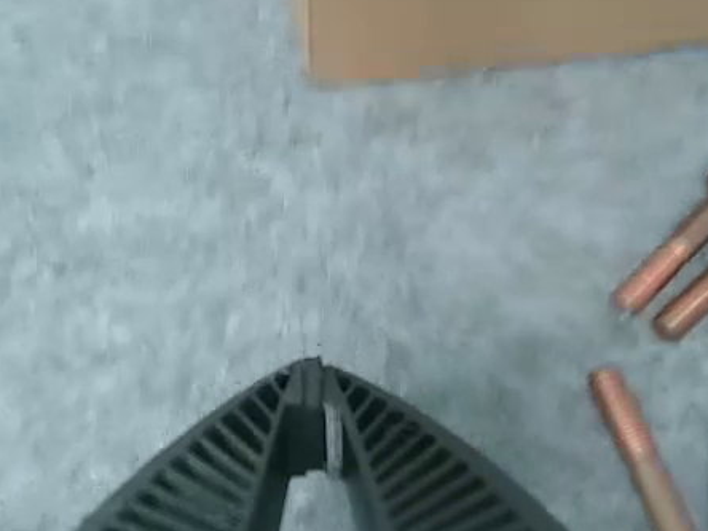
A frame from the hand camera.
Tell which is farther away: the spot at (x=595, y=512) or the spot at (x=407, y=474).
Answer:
the spot at (x=595, y=512)
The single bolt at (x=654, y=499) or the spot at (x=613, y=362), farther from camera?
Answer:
the spot at (x=613, y=362)
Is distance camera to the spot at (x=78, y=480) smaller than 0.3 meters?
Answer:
yep
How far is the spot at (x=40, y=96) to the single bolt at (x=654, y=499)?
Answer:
0.241 meters
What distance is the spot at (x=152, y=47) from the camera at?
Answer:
0.282 meters
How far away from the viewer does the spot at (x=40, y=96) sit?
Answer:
0.265 meters
